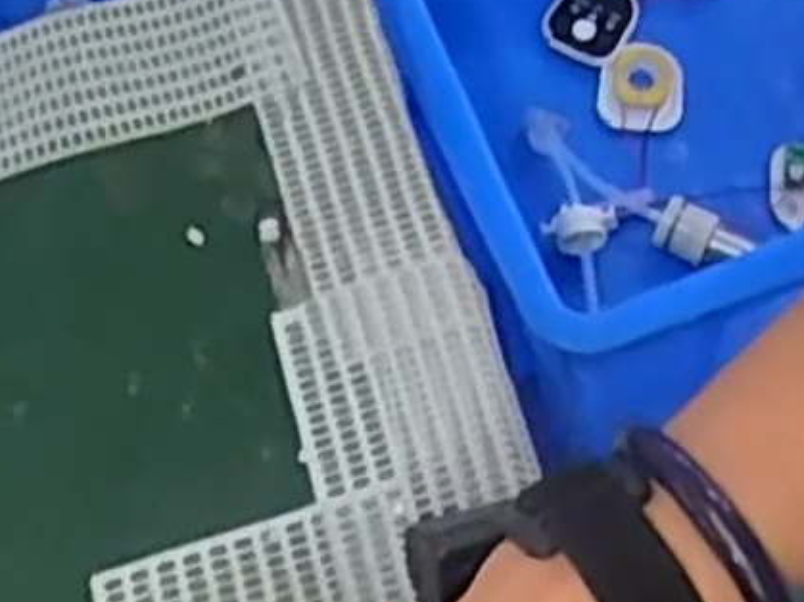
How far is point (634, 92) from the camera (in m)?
0.826
